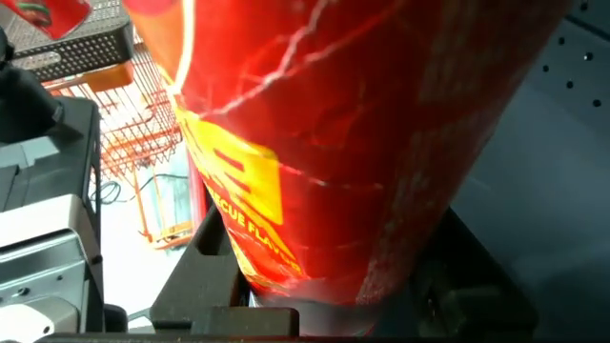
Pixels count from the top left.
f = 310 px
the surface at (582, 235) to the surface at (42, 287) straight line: 48.0cm
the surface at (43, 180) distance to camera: 38.5cm
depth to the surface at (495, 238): 20.1cm
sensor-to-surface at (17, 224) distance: 34.1cm
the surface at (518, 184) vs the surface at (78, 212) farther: the surface at (78, 212)
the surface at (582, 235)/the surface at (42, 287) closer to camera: the surface at (582, 235)
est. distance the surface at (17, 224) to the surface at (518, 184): 48.9cm
